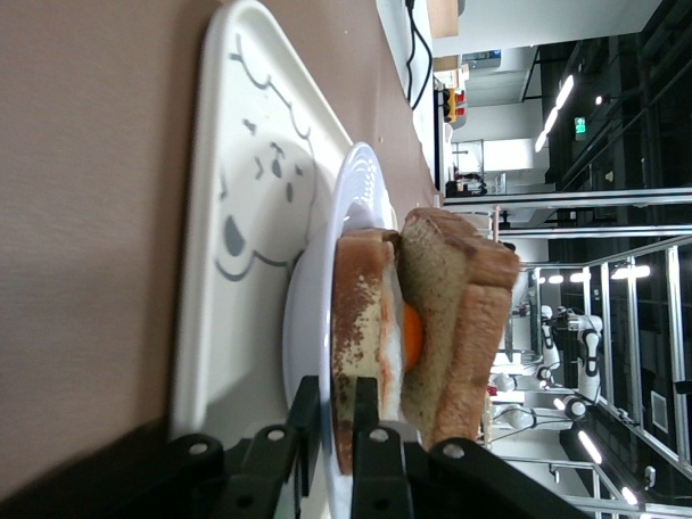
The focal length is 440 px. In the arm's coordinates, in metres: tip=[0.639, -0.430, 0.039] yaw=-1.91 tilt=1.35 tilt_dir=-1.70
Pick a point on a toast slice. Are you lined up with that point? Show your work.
Toast slice: at (364, 302)
Where the gripper would land if lowered vertically: (237, 412)
Offset right in the picture ≈ 0.003 m
Offset up in the picture ≈ 0.042 m
Picture right, in the arm's axes = (cos(yaw), sin(yaw)) = (cos(-1.91), sin(-1.91)) = (-0.333, -0.943)
Picture up, in the arm's axes = (-sin(yaw), cos(yaw)) = (0.943, -0.333)
Move = offset right · picture right + offset up · picture up = 0.003 · (-0.333, -0.943) + 0.042 · (0.943, -0.333) = (0.039, -0.017) m
Target = tip + move = (0.639, -0.430) + (0.039, -0.017) = (0.678, -0.447) m
Distance to move = √(0.039² + (-0.017)²) = 0.043 m
Lined up (within 0.02 m)? 0.043 ≥ 0.02, so no
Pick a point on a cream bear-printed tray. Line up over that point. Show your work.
Cream bear-printed tray: at (228, 143)
Where the gripper would land if lowered vertically: (237, 412)
Offset right in the picture ≈ -0.014 m
Offset up in the picture ≈ 0.105 m
Picture right, in the arm's axes = (cos(yaw), sin(yaw)) = (cos(-1.91), sin(-1.91)) = (-0.333, -0.943)
Picture up, in the arm's axes = (-sin(yaw), cos(yaw)) = (0.943, -0.333)
Move = offset right · picture right + offset up · picture up = -0.014 · (-0.333, -0.943) + 0.105 · (0.943, -0.333) = (0.104, -0.022) m
Target = tip + move = (0.639, -0.430) + (0.104, -0.022) = (0.743, -0.452) m
Distance to move = √(0.104² + (-0.022)²) = 0.106 m
Lined up before the move (within 0.02 m)? 0.106 ≥ 0.02, so no
